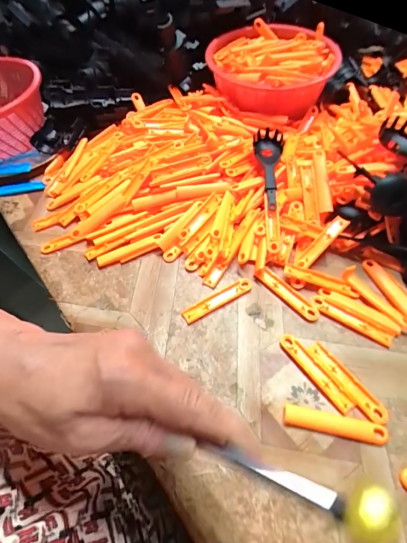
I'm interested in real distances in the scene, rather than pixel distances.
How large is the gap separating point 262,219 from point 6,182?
1.157 ft

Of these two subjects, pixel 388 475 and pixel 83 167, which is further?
pixel 83 167

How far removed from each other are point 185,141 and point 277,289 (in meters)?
0.23

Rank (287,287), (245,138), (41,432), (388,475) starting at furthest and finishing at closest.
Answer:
(245,138) → (287,287) → (388,475) → (41,432)

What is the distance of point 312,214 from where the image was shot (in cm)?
34.8

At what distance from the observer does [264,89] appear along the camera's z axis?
41.1 centimetres

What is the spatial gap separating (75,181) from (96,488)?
1.140 ft

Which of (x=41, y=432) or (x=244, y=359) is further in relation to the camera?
(x=244, y=359)

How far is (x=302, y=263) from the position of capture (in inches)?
13.00

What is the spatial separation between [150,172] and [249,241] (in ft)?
0.49

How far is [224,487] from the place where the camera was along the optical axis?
22.9 cm

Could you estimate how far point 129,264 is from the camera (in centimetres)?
35.3

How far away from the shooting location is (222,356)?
28.6 cm

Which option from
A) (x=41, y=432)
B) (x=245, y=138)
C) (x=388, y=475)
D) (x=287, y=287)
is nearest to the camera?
(x=41, y=432)

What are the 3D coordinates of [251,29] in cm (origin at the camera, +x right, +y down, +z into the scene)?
(7.7, -38.2, 50.5)

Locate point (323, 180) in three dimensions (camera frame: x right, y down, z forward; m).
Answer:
(0.131, -0.099, 0.350)

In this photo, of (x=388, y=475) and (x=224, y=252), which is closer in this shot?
(x=388, y=475)

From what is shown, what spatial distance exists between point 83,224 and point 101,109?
19.6cm

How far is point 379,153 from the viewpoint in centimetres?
36.0

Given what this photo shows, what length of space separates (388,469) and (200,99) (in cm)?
46.8

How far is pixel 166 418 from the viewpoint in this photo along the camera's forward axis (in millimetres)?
169

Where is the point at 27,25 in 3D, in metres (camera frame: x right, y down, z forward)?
(-0.273, -0.382, 0.497)

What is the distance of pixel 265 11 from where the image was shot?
509mm
